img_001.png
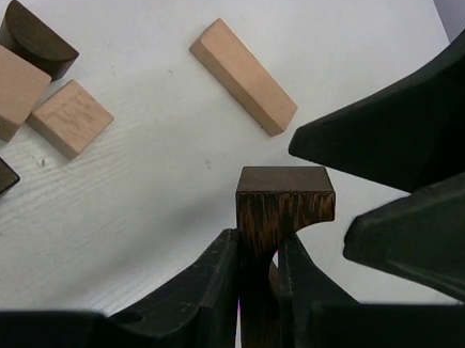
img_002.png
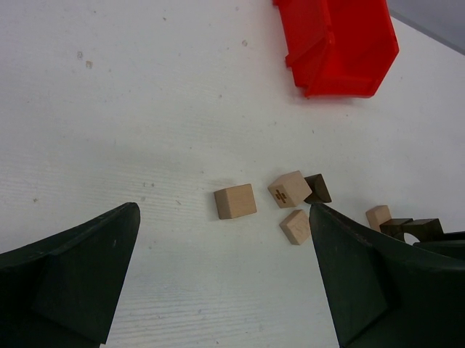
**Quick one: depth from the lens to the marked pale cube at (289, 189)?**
It's about 31.0 centimetres away.

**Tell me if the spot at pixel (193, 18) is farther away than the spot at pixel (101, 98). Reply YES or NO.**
YES.

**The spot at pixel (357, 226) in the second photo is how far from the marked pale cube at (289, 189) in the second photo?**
Just about 20.4 centimetres.

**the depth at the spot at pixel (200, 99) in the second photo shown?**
31.1 centimetres or so.

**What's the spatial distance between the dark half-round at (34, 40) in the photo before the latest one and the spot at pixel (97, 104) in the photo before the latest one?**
About 4.2 centimetres, straight-line.

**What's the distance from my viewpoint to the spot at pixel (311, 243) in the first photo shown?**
Roughly 33.7 centimetres.

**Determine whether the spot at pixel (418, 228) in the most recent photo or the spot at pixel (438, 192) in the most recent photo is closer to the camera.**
That's the spot at pixel (418, 228) in the most recent photo.

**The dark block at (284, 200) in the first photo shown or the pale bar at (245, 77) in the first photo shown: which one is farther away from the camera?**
The pale bar, it's more distant.

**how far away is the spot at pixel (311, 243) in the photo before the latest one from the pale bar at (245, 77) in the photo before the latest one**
About 14.3 centimetres, straight-line.

